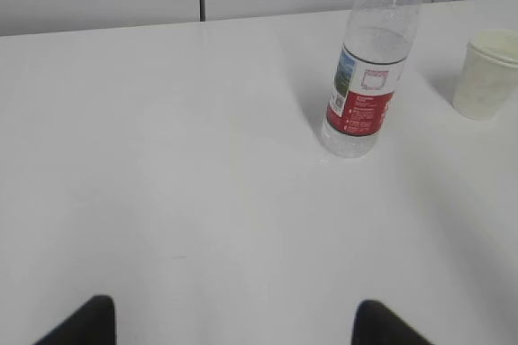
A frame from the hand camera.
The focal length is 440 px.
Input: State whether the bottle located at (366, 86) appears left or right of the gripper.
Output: right
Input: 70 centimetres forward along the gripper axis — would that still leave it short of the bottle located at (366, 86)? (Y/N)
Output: N
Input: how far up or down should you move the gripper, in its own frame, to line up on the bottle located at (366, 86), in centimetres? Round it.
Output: up by 2 centimetres
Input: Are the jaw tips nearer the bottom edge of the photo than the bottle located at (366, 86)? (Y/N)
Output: Y
